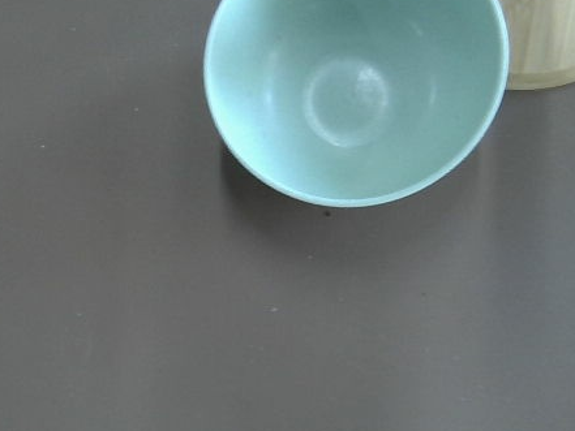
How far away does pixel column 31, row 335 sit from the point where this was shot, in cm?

33.6

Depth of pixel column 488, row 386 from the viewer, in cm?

30.3

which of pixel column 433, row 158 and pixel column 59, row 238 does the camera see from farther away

pixel column 59, row 238

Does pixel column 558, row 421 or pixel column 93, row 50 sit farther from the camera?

pixel column 93, row 50

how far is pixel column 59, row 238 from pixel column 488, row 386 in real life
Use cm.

24.5

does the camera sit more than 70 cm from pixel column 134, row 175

No

